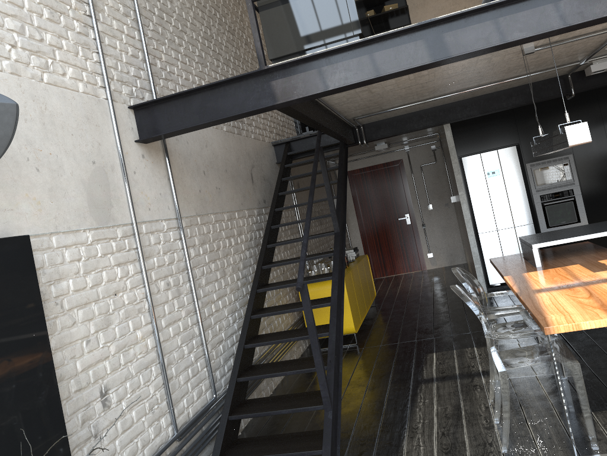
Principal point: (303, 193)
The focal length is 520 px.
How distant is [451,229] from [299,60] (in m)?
7.63

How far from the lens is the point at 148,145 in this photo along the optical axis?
3.63m

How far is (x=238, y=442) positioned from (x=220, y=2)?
14.7 ft

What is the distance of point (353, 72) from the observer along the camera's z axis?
3177 millimetres

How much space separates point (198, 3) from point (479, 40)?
3.13 metres

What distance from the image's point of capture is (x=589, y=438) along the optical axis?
2.85 metres

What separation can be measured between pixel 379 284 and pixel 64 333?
7670 mm

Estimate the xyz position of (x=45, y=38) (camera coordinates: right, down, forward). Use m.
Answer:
(-1.39, -0.84, 2.83)

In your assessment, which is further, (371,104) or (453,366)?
(371,104)

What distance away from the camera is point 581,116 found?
6850 mm

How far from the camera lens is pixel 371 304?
24.0ft

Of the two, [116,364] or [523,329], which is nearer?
[116,364]

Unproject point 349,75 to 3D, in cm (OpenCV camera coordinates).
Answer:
(28, -72, 318)

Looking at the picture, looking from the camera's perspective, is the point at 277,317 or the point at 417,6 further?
the point at 417,6

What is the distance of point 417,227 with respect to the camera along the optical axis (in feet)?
33.7

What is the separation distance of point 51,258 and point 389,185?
27.7 ft

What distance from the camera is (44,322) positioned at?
7.43 feet

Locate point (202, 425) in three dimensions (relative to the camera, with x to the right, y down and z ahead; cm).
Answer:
(-67, 153, 346)

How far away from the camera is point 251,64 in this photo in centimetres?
652

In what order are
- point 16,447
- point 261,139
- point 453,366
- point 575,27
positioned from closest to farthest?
point 16,447 < point 575,27 < point 453,366 < point 261,139

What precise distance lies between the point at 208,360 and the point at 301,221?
5.73ft

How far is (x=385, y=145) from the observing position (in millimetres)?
9049

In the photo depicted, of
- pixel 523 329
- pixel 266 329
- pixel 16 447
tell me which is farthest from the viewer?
pixel 266 329
